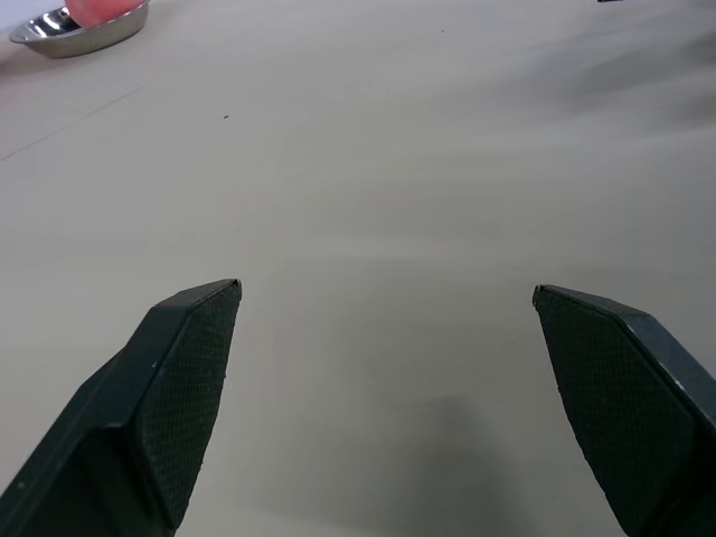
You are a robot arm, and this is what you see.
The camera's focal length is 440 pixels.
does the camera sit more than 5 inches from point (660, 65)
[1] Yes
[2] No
1
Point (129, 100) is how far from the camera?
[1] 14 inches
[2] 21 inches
1
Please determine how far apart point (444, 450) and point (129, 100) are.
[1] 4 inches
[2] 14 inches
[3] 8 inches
2
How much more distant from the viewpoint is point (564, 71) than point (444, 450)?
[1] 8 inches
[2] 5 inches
2
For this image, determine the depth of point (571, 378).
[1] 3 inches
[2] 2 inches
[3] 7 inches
1
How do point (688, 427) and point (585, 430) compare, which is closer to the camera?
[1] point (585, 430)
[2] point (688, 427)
2
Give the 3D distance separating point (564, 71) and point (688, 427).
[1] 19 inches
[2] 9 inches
2
